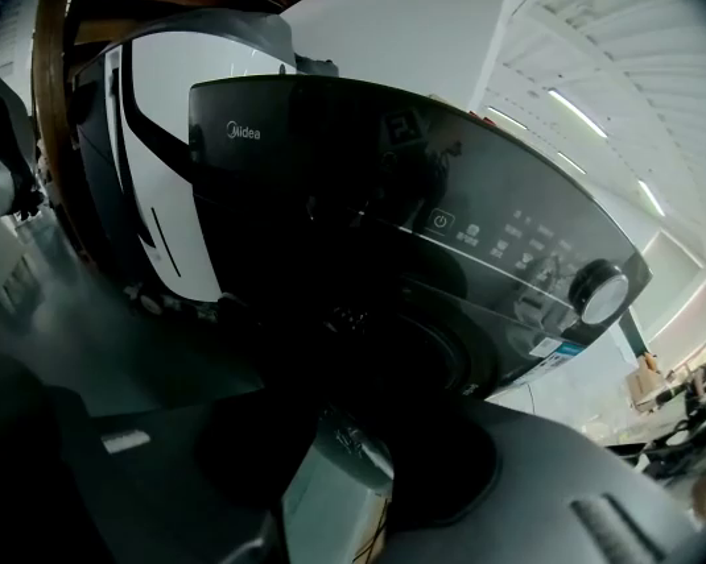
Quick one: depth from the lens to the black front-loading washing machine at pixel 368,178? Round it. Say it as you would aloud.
six inches
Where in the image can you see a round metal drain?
not found
